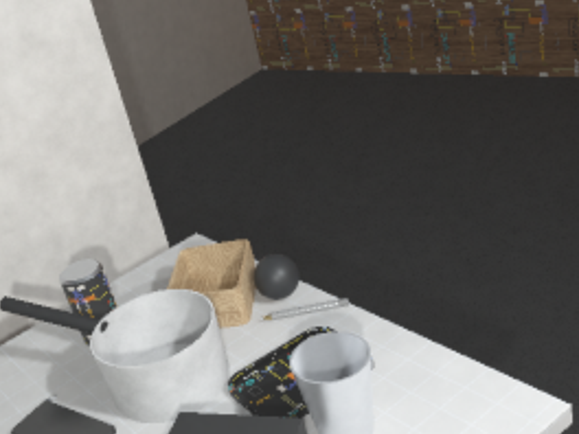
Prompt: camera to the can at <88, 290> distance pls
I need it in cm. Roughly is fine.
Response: 115

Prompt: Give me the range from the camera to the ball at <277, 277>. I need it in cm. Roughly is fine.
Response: 118

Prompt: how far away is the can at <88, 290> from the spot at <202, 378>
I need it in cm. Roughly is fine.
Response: 25

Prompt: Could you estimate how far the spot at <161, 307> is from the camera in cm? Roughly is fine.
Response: 113

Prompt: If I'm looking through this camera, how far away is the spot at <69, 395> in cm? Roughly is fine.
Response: 111

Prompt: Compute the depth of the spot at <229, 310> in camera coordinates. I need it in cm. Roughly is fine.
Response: 117

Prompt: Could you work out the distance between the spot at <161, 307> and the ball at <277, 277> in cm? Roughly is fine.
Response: 17

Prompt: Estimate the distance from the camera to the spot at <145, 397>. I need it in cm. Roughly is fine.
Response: 100

